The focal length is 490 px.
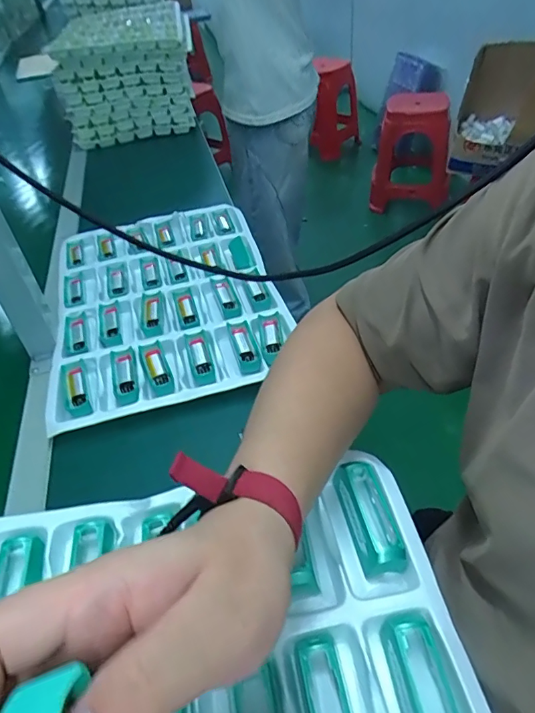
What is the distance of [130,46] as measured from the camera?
1164 millimetres

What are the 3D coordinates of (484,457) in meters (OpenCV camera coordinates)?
(0.134, 0.062, 0.300)

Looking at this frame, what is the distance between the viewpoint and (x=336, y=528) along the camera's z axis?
0.349 metres

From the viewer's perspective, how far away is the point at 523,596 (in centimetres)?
26.7

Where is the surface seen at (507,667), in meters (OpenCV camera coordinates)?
(0.144, 0.187, 0.293)

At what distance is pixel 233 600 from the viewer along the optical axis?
6.72 inches

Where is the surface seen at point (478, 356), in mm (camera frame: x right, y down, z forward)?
(134, 0, 309)

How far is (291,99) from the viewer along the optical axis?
1.285 meters

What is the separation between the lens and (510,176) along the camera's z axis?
0.916 feet

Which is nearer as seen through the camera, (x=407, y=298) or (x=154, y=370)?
(x=407, y=298)

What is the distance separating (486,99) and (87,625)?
204.4 centimetres

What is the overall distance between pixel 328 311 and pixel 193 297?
35.9 centimetres

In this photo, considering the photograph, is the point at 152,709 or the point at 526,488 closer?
the point at 152,709

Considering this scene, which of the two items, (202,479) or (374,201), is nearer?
(202,479)

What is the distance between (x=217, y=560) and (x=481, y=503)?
0.634ft

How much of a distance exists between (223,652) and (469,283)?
0.238 metres

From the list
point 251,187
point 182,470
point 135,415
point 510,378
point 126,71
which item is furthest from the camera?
point 251,187

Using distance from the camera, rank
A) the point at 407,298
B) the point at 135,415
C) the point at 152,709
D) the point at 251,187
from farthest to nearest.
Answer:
the point at 251,187 > the point at 135,415 > the point at 407,298 > the point at 152,709

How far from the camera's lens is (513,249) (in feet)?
0.860

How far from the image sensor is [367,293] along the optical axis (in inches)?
14.67

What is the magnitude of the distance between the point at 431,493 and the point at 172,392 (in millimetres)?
327

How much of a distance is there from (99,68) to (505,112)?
140.7cm

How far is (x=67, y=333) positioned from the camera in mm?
654
